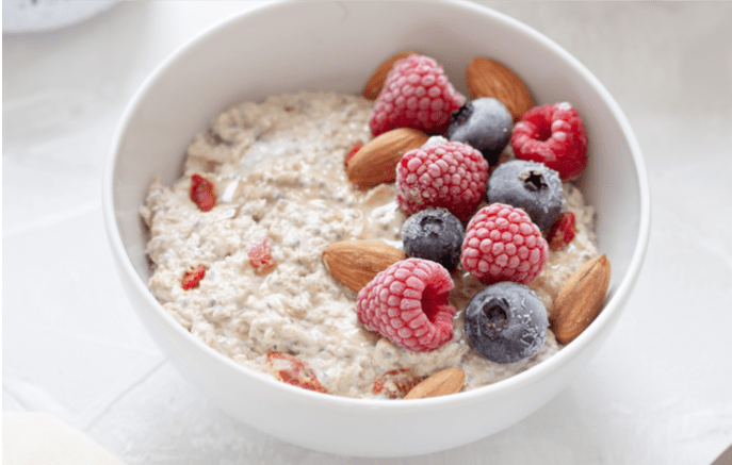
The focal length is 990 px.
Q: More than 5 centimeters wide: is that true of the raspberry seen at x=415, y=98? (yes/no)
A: No
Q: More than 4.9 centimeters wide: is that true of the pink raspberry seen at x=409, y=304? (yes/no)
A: No
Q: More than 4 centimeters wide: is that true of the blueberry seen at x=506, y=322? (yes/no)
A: No
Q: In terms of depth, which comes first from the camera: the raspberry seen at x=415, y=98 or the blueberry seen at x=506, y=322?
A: The blueberry
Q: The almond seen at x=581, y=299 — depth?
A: 21.7 centimeters
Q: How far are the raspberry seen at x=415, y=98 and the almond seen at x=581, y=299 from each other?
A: 6.4 centimeters
